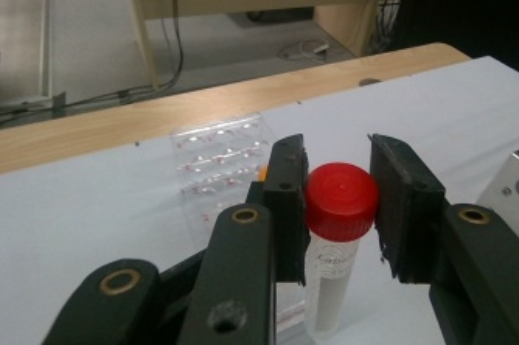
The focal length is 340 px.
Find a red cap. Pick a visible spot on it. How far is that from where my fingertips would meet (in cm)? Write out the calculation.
Where the fingertips would meet: pixel (332, 164), depth ≈ 11.2 cm
Red cap: pixel (341, 188), depth ≈ 9.9 cm
Forward = object depth - fingertip depth = 9.9 - 11.2 = -1.3 cm
Right of the fingertips ≈ 0.1 cm
Down from the fingertips ≈ 0.7 cm
Distance = sqrt(forward^2 + right^2 + down^2) = sqrt((-1.3)^2 + 0.1^2 + 0.7^2) = 1.5 cm
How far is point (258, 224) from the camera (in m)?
0.070
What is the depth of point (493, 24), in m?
1.119
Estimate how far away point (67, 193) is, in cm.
30.4
